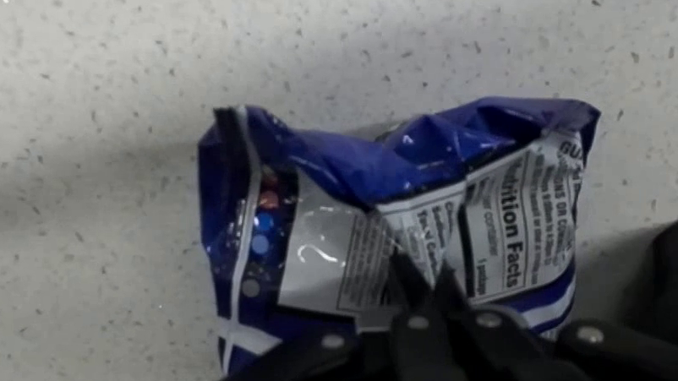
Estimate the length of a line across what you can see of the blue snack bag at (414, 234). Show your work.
True size ≈ 10.1 cm
Endpoints: (201, 242), (576, 228)
Apparent size = sqrt((576 - 201)^2 + (242 - 228)^2) = 375 px
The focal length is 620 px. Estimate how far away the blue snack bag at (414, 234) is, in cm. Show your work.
Depth = focal length * true size / apparent size = 620 * 10.1 / 375 = 16.7 cm
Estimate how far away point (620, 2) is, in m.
0.186
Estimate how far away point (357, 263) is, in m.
0.160
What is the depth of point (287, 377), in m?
0.110
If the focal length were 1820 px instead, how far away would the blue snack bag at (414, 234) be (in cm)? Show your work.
Depth = focal length * true size / apparent size = 1820 * 10.1 / 375 = 49.0 cm
